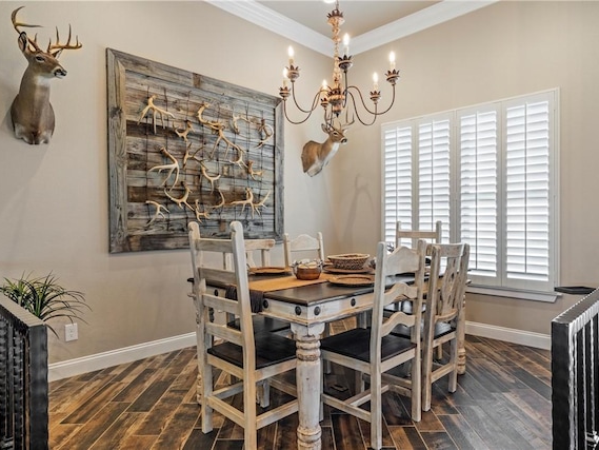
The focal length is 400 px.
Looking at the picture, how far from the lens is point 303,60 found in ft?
15.6

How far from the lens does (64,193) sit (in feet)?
9.71

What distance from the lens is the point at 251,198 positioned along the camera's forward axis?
4.10m

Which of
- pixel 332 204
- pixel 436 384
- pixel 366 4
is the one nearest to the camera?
pixel 436 384

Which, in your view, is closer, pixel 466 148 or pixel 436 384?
pixel 436 384

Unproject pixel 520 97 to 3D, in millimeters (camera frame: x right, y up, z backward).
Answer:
(2009, 1158, -3614)

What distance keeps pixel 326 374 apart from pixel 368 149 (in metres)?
2.84

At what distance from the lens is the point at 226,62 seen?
398cm

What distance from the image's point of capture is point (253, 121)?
4.17 m

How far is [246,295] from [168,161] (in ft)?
6.65

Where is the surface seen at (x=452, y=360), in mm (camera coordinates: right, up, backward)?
(1023, -909, -2671)

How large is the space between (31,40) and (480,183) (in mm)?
3819

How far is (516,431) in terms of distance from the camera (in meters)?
2.18

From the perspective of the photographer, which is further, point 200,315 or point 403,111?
point 403,111

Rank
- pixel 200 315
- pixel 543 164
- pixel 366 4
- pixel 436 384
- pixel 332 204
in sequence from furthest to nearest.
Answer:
pixel 332 204 → pixel 366 4 → pixel 543 164 → pixel 436 384 → pixel 200 315

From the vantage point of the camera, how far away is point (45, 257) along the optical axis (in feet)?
9.46

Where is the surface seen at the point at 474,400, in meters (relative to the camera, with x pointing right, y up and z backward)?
(1.12, -1.12, -2.55)

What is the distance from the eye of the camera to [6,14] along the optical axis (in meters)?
2.73

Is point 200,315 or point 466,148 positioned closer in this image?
point 200,315

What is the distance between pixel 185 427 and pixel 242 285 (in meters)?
1.01

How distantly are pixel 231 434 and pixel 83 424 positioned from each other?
2.87 ft

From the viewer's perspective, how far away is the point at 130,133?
3.27 m

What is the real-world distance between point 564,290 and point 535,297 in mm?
404
